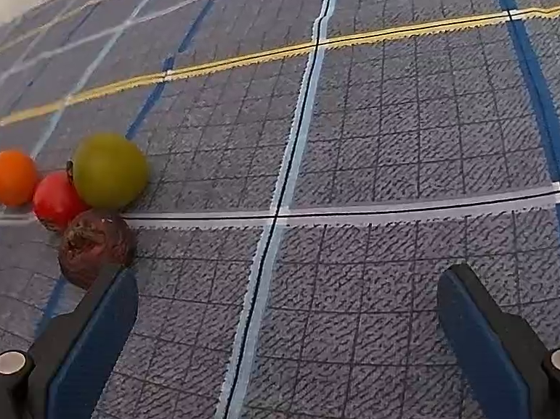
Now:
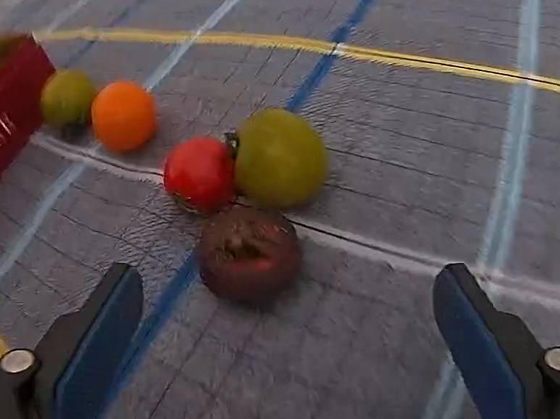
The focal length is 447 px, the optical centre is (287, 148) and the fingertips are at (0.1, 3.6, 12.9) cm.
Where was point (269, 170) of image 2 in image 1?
[95, 179]
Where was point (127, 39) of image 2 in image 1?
[20, 119]
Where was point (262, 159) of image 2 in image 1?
[87, 172]
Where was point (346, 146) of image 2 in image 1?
[168, 148]
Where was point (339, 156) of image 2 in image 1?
[163, 158]
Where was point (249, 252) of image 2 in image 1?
[85, 243]
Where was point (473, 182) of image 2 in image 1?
[267, 144]
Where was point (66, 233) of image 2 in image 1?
out of view
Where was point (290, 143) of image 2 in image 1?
[105, 154]
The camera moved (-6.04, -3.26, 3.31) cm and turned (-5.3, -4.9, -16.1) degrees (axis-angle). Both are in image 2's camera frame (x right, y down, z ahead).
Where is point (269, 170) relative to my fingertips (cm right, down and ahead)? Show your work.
Same point in image 1: (95, 179)
Lens distortion: too large to triangulate
Estimated depth ≈ 15.5 cm
Right of the camera = (x − centre x) × depth ÷ focal length = (269 − 287) × 15.5 ÷ 447 = -0.6 cm
Down from the camera = (y − centre y) × depth ÷ focal length = (170 − 148) × 15.5 ÷ 447 = 0.8 cm
From the fingertips = (right, down, depth) − fingertips = (-0.6, 0.8, 15.5) − (0.1, 3.6, 12.9) = (-0.7, -2.8, 2.6) cm
Would closing now pinch that exact spot? no
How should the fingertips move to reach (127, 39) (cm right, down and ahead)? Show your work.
Same point in image 1: (20, 119)
Lens distortion: too large to triangulate
Estimated depth ≈ 31.3 cm
Right of the camera ≈ -12.0 cm
Down from the camera ≈ -8.2 cm
From the fingertips = (right, down, depth) − fingertips = (-12.0, -8.2, 31.3) − (0.1, 3.6, 12.9) = (-12.1, -11.8, 18.4) cm
Would closing now pinch that exact spot? no
